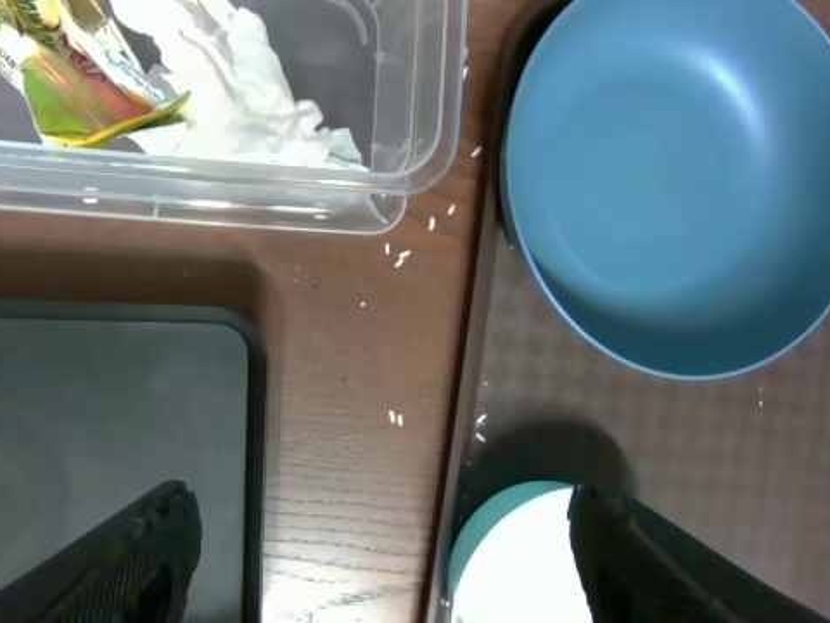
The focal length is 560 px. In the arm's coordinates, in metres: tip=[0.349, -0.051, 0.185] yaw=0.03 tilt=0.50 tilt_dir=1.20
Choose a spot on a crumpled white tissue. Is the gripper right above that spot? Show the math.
Crumpled white tissue: pixel (248, 94)
Spot straight below the gripper: (298, 379)
Gap right in the picture ~ -0.025 m
Gap up in the picture ~ 0.120 m
Picture right, in the arm's axes = (cos(yaw), sin(yaw)) = (cos(0.03), sin(0.03)) = (1.000, 0.030)
Picture up, in the arm's axes = (-sin(yaw), cos(yaw)) = (-0.030, 1.000)
Move = gap right * picture right + gap up * picture up = -0.025 * (1.000, 0.030) + 0.120 * (-0.030, 1.000) = (-0.029, 0.119) m
Target = tip + move = (0.349, -0.051) + (-0.029, 0.119) = (0.320, 0.068) m
Distance to move = sqrt((-0.029)**2 + 0.119**2) = 0.122 m
Lined up (within 0.02 m)? 0.122 >= 0.02, so no
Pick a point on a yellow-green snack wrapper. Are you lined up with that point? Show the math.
Yellow-green snack wrapper: pixel (75, 78)
Spot straight below the gripper: (298, 379)
Gap right in the picture ~ -0.090 m
Gap up in the picture ~ 0.122 m
Picture right, in the arm's axes = (cos(yaw), sin(yaw)) = (cos(0.03), sin(0.03)) = (1.000, 0.030)
Picture up, in the arm's axes = (-sin(yaw), cos(yaw)) = (-0.030, 1.000)
Move = gap right * picture right + gap up * picture up = -0.090 * (1.000, 0.030) + 0.122 * (-0.030, 1.000) = (-0.094, 0.119) m
Target = tip + move = (0.349, -0.051) + (-0.094, 0.119) = (0.255, 0.068) m
Distance to move = sqrt((-0.094)**2 + 0.119**2) = 0.152 m
Lined up (within 0.02 m)? 0.152 >= 0.02, so no
